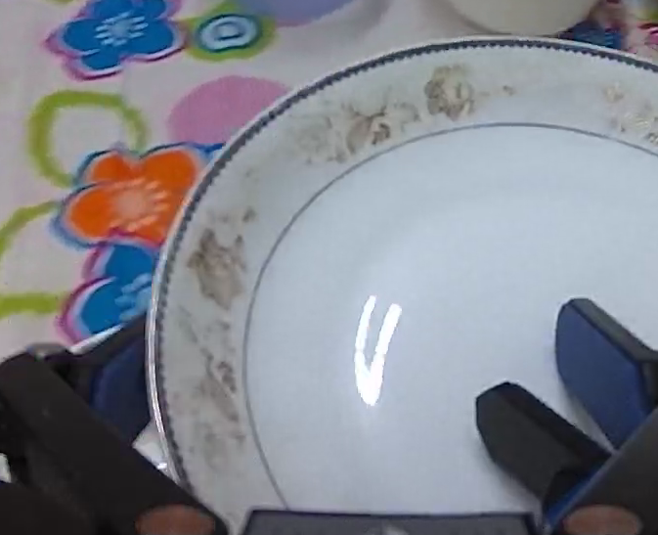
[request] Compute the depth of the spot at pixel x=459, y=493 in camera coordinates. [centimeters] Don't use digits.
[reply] Fourteen centimetres
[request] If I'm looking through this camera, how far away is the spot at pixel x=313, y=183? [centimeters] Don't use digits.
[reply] Sixteen centimetres
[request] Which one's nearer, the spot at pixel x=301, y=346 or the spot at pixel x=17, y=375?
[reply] The spot at pixel x=17, y=375
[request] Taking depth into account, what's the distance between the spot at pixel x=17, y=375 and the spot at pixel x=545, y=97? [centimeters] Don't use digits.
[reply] Fourteen centimetres
